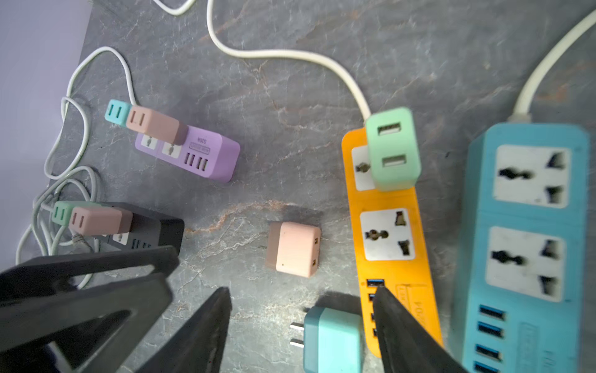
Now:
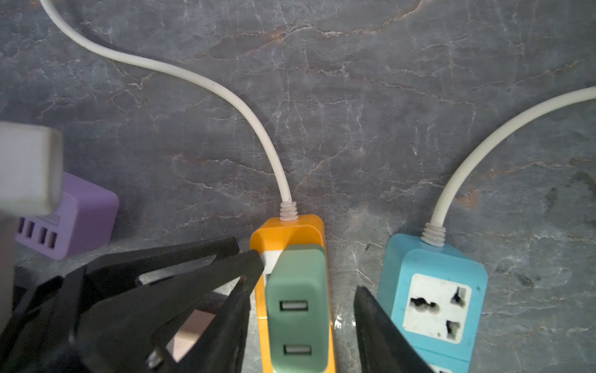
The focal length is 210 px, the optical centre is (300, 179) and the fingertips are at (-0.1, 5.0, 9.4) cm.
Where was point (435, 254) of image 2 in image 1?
[521, 125]
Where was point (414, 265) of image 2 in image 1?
[498, 138]
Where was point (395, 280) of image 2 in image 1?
[479, 156]
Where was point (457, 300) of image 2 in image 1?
[554, 165]
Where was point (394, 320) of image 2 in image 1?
[481, 191]
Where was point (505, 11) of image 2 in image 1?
out of view
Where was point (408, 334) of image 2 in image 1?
[500, 203]
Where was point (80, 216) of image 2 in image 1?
[221, 148]
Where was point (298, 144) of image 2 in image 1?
[375, 82]
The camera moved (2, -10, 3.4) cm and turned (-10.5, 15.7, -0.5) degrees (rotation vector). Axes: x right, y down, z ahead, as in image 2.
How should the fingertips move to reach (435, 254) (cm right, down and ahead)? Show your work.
Same point in image 1: (521, 125)
Lens distortion: small
Corrected for the turn = (521, 125) rotated by (10.5, -15.7, 0.5) degrees = (434, 99)
Shift in y = 99 - 254 = -155 px
Pixels from centre = 99 - 179 = -80 px
Depth = (focal length · move down - pixels from centre · move ahead) / shift = (210 · (-10) - (-80) · 3.4) / (-155) = (-2100 - (-272)) / (-155) = -1828 / (-155) = 11.8 cm
Right of the camera ≈ 7.6 cm
Down from the camera ≈ 4.0 cm
Offset = (right, down, depth) - fingertips = (7.6, 4.0, 11.8) - (-0.1, 5.0, 9.4) = (7.7, -1.0, 2.4) cm
Would the fingertips close on that exact spot? no
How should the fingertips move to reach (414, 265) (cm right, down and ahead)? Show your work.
Same point in image 1: (498, 138)
Lens distortion: small
Corrected for the turn = (498, 138) rotated by (10.5, -15.7, 0.5) degrees = (416, 109)
Shift in y = 109 - 265 = -156 px
Pixels from centre = 109 - 179 = -70 px
Depth = (focal length · move down - pixels from centre · move ahead) / shift = (210 · (-10) - (-70) · 3.4) / (-156) = (-2100 - (-238)) / (-156) = -1862 / (-156) = 11.9 cm
Right of the camera ≈ 6.4 cm
Down from the camera ≈ 4.6 cm
Offset = (right, down, depth) - fingertips = (6.4, 4.6, 11.9) - (-0.1, 5.0, 9.4) = (6.5, -0.4, 2.5) cm
Would the fingertips close on that exact spot? no
